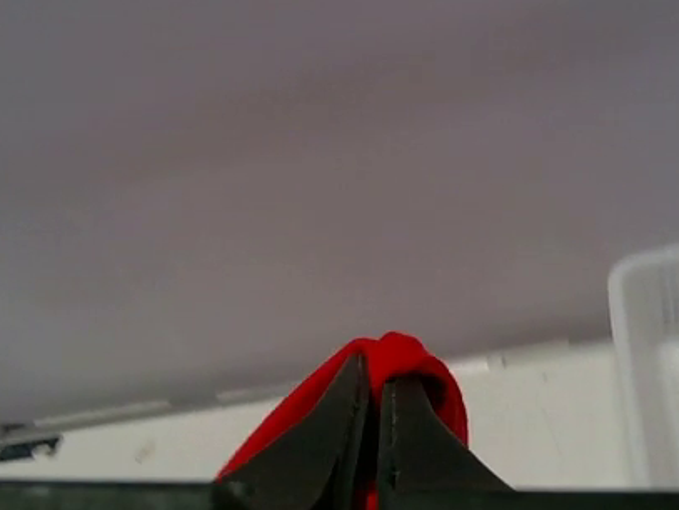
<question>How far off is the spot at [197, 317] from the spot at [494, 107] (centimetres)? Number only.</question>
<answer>43.2</answer>
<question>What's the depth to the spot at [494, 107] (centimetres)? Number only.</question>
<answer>56.5</answer>
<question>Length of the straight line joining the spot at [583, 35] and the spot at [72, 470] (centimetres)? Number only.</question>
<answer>79.5</answer>
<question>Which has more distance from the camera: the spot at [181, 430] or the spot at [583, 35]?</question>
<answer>spot at [181, 430]</answer>
